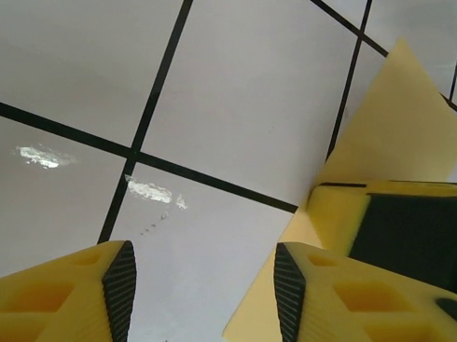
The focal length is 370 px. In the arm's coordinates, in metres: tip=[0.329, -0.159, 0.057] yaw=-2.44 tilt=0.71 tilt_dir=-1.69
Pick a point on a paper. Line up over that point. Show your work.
Paper: pixel (402, 122)
Spot straight below the gripper: (133, 216)
Error right in the image ~ 0.168 m
Error up in the image ~ 0.035 m
Image right, in the arm's axes = (cos(yaw), sin(yaw)) = (cos(-2.44), sin(-2.44)) = (-0.764, -0.645)
Image up, in the arm's axes = (-sin(yaw), cos(yaw)) = (0.645, -0.764)
Move = error right * image right + error up * image up = 0.168 * (-0.764, -0.645) + 0.035 * (0.645, -0.764) = (-0.106, -0.135) m
Goal = tip + move = (0.329, -0.159) + (-0.106, -0.135) = (0.223, -0.294) m
Length of the move = sqrt((-0.106)**2 + (-0.135)**2) = 0.172 m
Lined up before moving (within 0.02 m)? 0.172 >= 0.02, so no
